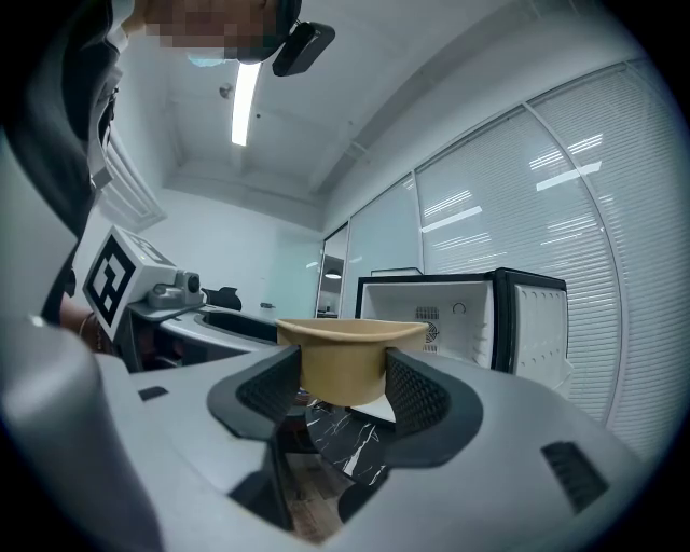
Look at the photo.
1. what depth is the spot at pixel x=288, y=238 at
Report lengths in meters.
Approx. 2.63 meters
2. what depth is the spot at pixel x=268, y=408 at
Report lengths in meters.
Approx. 0.06 meters
3. Tell me how far it is between the spot at pixel x=272, y=243 and the spot at pixel x=395, y=149. Report lengths in meters.
Approx. 2.18 meters
4. How far is the spot at pixel x=363, y=184 from where the picture was taken in meters?
Approx. 2.01 meters
5. Depth to the spot at pixel x=205, y=187, please. Report lengths in meters.
Approx. 2.00 meters
6. In this picture, how far from the camera is the spot at pixel x=395, y=149 in meters?
Approx. 1.55 meters
